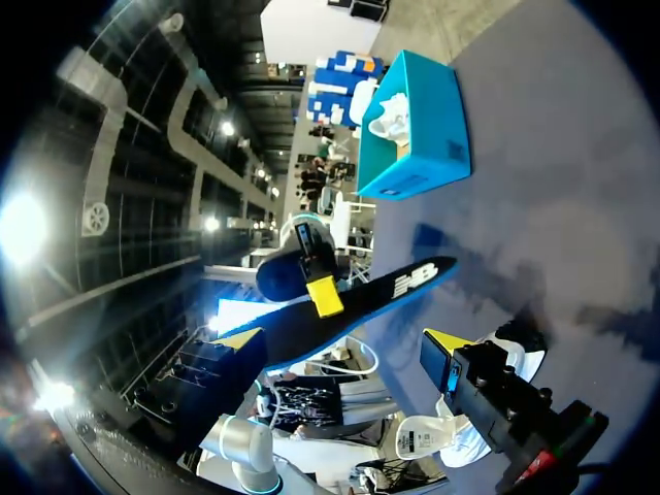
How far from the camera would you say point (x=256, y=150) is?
roughly 689.7 cm
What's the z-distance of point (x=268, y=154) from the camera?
roughly 694.3 cm
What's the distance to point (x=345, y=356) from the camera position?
roughly 374.3 cm
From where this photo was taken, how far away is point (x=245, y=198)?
roughly 692.8 cm
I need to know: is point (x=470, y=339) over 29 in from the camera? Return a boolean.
false
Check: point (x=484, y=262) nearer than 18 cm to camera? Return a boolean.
false
